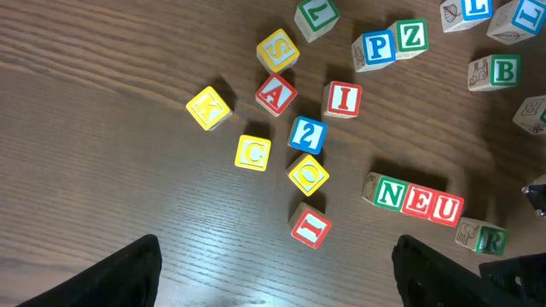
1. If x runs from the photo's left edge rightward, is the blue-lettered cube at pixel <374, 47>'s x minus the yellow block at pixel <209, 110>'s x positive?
Yes
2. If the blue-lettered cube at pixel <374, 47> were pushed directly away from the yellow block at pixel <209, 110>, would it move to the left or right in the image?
Right
